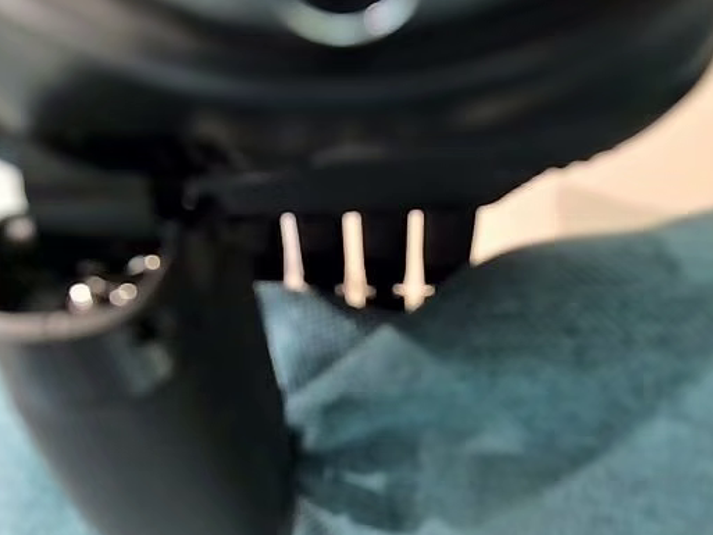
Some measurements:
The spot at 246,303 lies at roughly 72 millimetres from the camera.
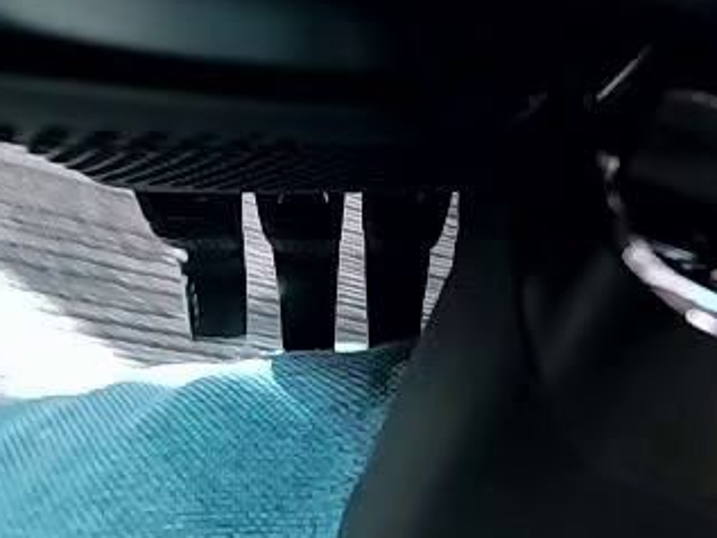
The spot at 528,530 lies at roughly 70 millimetres from the camera.
